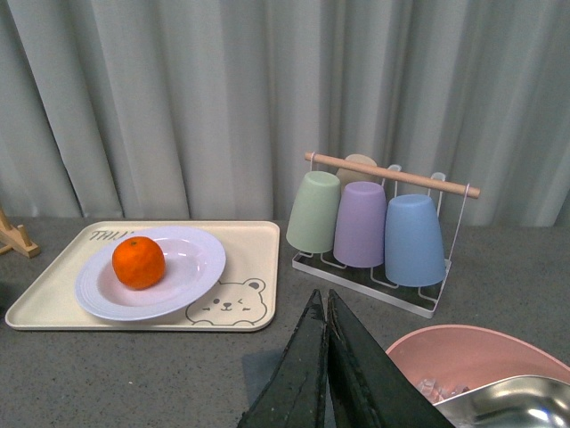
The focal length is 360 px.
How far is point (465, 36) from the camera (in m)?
0.56
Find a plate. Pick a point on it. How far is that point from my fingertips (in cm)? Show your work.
Where the fingertips would meet: at (313, 297), depth ≈ 10.0 cm
Plate: at (194, 254), depth ≈ 60.7 cm
Forward = object depth - fingertip depth = 60.7 - 10.0 = 50.7 cm
Right of the fingertips ≈ -16.4 cm
Down from the fingertips ≈ 4.0 cm
Distance = √(forward² + right² + down²) = √(50.7² + (-16.4)² + 4.0²) = 53.4 cm
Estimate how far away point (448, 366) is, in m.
0.36
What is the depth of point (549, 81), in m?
0.59
